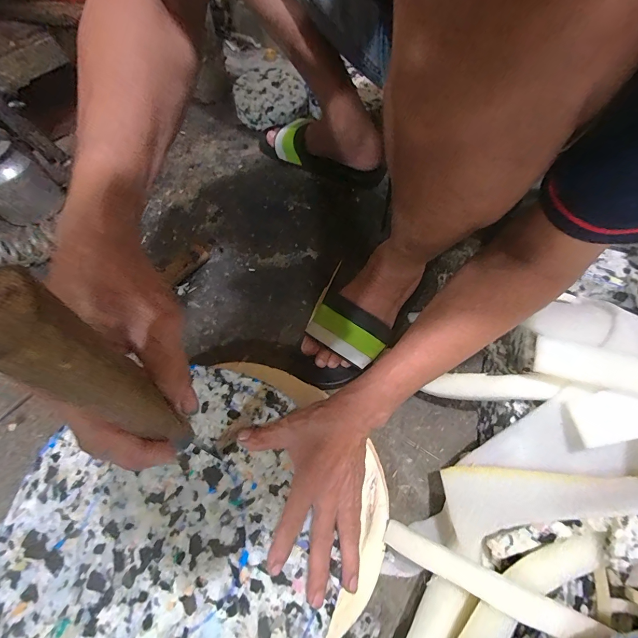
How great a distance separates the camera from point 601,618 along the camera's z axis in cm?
33.3

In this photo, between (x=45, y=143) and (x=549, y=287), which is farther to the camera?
(x=45, y=143)

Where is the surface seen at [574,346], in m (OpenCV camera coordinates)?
(0.294, 0.032, 0.389)

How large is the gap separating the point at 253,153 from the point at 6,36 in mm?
403

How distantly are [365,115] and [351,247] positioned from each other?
0.21 meters

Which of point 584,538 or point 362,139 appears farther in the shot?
point 362,139

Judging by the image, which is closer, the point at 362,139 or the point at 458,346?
the point at 458,346

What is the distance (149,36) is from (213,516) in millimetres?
402

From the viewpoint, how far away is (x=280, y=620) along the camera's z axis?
29.6 centimetres

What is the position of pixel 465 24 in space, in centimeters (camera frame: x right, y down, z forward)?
(4.8, -9.6, 11.1)

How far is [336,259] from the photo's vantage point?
1.904 ft

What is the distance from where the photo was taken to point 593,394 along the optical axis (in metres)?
0.38

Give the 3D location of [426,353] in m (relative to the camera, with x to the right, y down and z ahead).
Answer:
(0.101, 0.032, 0.316)

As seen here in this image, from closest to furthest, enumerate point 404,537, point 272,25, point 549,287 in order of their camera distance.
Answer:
point 549,287 → point 404,537 → point 272,25

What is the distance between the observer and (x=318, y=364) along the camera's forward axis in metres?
0.48

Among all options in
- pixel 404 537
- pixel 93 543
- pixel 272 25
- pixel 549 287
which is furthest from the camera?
pixel 272 25

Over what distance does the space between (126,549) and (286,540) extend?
149 mm

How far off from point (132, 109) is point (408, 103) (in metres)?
0.18

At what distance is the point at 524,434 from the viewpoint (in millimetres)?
391

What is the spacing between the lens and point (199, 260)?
555 mm

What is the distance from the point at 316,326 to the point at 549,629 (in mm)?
386

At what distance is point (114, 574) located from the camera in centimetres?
30.6

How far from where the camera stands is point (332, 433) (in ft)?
1.05
